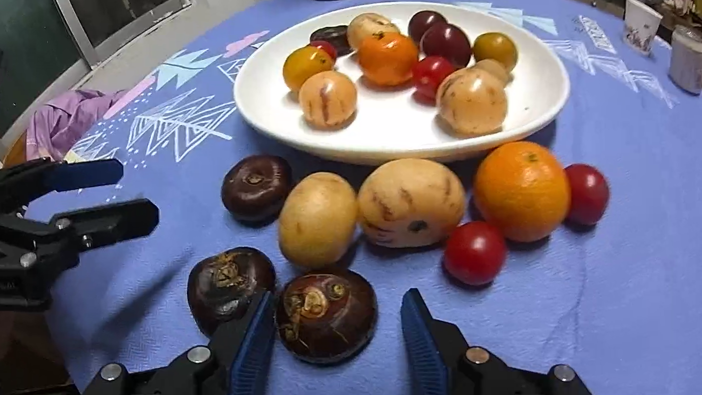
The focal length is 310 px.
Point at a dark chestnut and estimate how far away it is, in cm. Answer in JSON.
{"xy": [326, 321], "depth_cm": 10.6}
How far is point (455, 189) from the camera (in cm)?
11.5
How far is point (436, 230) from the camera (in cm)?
12.3
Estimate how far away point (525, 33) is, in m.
0.20
